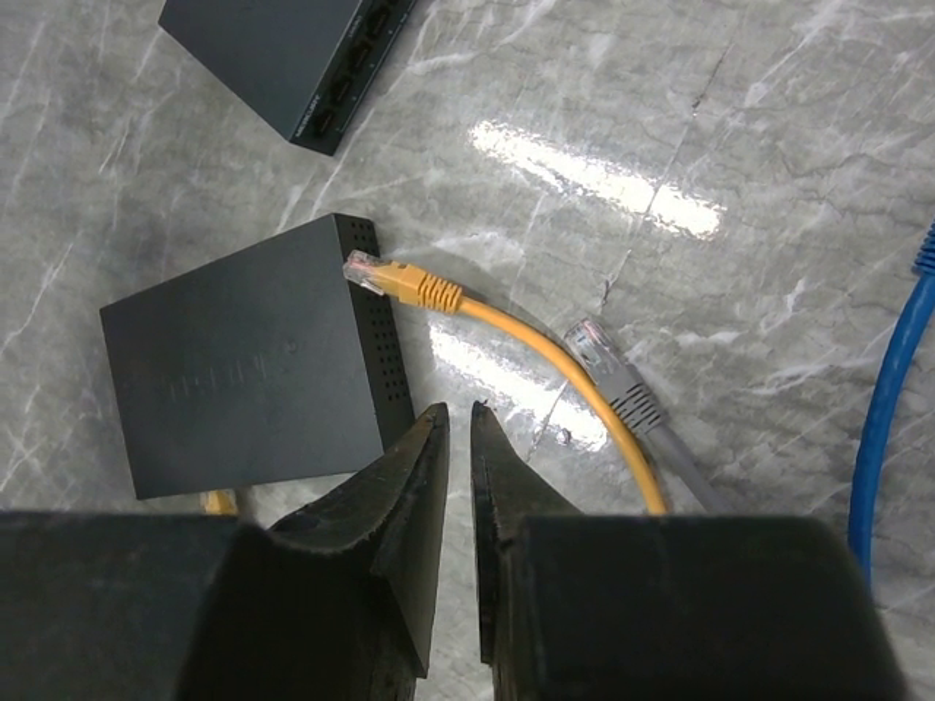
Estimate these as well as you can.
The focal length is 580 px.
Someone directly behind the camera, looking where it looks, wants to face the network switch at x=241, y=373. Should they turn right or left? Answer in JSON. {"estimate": "left"}
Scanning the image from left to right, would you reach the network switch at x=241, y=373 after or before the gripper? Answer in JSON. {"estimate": "before"}
